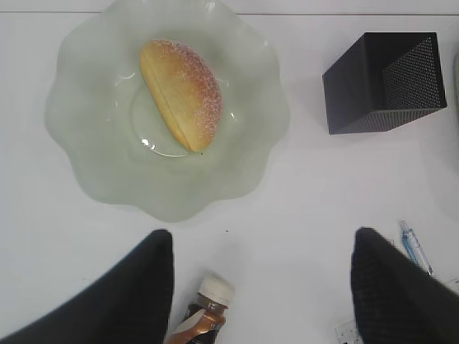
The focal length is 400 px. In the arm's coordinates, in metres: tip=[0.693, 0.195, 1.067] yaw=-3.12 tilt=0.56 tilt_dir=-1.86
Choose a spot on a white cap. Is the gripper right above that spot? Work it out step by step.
White cap: pixel (216, 288)
Going straight down, the gripper lands at: (201, 229)
Error right in the image ≈ 0.013 m
Error up in the image ≈ -0.051 m
Image right, in the arm's axes = (cos(yaw), sin(yaw)) = (cos(-3.12), sin(-3.12)) = (-1.000, -0.022)
Image up, in the arm's axes = (-sin(yaw), cos(yaw)) = (0.022, -1.000)
Move = error right × image right + error up × image up = 0.013 × (-1.000, -0.022) + (-0.051) × (0.022, -1.000) = (-0.014, 0.051) m
Target = tip + move = (0.693, 0.195) + (-0.014, 0.051) = (0.679, 0.246) m
Distance to move = √((-0.014)² + 0.051²) = 0.053 m
Lined up (within 0.02 m)? 0.053 ≥ 0.02, so no
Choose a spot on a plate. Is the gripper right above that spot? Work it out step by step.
Plate: pixel (102, 117)
Going straight down, the gripper lands at: (201, 229)
Error right in the image ≈ -0.101 m
Error up in the image ≈ 0.109 m
Image right, in the arm's axes = (cos(yaw), sin(yaw)) = (cos(-3.12), sin(-3.12)) = (-1.000, -0.022)
Image up, in the arm's axes = (-sin(yaw), cos(yaw)) = (0.022, -1.000)
Move = error right × image right + error up × image up = -0.101 × (-1.000, -0.022) + 0.109 × (0.022, -1.000) = (0.103, -0.107) m
Target = tip + move = (0.693, 0.195) + (0.103, -0.107) = (0.796, 0.088) m
Distance to move = √(0.103² + (-0.107)²) = 0.149 m
Lined up (within 0.02 m)? 0.149 ≥ 0.02, so no
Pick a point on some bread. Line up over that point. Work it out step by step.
Bread: pixel (181, 82)
Going straight down, the gripper lands at: (201, 229)
Error right in the image ≈ -0.026 m
Error up in the image ≈ 0.134 m
Image right, in the arm's axes = (cos(yaw), sin(yaw)) = (cos(-3.12), sin(-3.12)) = (-1.000, -0.022)
Image up, in the arm's axes = (-sin(yaw), cos(yaw)) = (0.022, -1.000)
Move = error right × image right + error up × image up = -0.026 × (-1.000, -0.022) + 0.134 × (0.022, -1.000) = (0.029, -0.133) m
Target = tip + move = (0.693, 0.195) + (0.029, -0.133) = (0.722, 0.062) m
Distance to move = √(0.029² + (-0.133)²) = 0.136 m
Lined up already (within 0.02 m)? 0.136 ≥ 0.02, so no
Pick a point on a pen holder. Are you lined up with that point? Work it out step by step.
Pen holder: pixel (384, 84)
Going straight down, the gripper lands at: (201, 229)
Error right in the image ≈ 0.200 m
Error up in the image ≈ 0.165 m
Image right, in the arm's axes = (cos(yaw), sin(yaw)) = (cos(-3.12), sin(-3.12)) = (-1.000, -0.022)
Image up, in the arm's axes = (-sin(yaw), cos(yaw)) = (0.022, -1.000)
Move = error right × image right + error up × image up = 0.200 × (-1.000, -0.022) + 0.165 × (0.022, -1.000) = (-0.196, -0.169) m
Target = tip + move = (0.693, 0.195) + (-0.196, -0.169) = (0.497, 0.026) m
Distance to move = √((-0.196)² + (-0.169)²) = 0.259 m
Lined up (within 0.02 m)? 0.259 ≥ 0.02, so no
